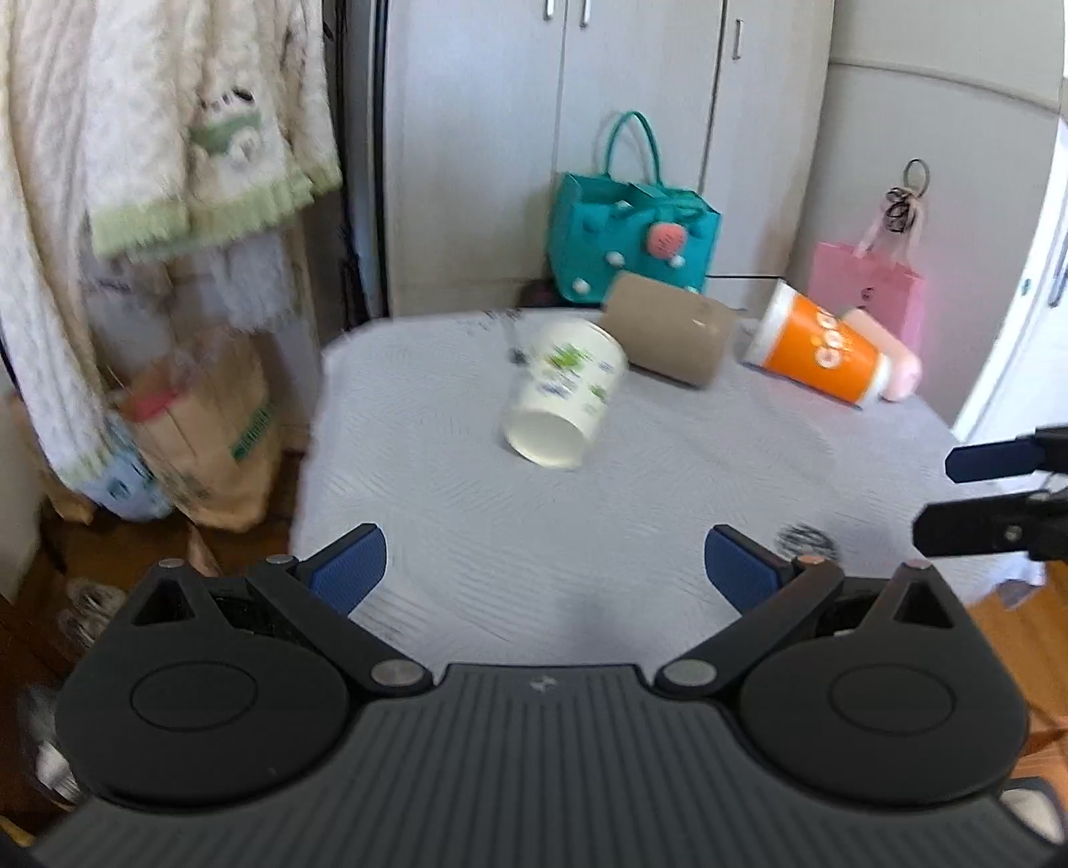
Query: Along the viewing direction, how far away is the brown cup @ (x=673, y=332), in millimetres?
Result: 383 mm or so.
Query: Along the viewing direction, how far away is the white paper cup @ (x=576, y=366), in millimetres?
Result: 313 mm or so.
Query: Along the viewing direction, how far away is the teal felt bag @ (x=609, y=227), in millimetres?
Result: 794 mm or so.
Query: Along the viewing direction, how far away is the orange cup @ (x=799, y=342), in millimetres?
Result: 406 mm or so.
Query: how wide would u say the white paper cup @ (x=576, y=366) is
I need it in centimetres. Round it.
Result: Roughly 5 cm.
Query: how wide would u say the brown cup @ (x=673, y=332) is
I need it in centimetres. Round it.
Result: Maybe 7 cm.
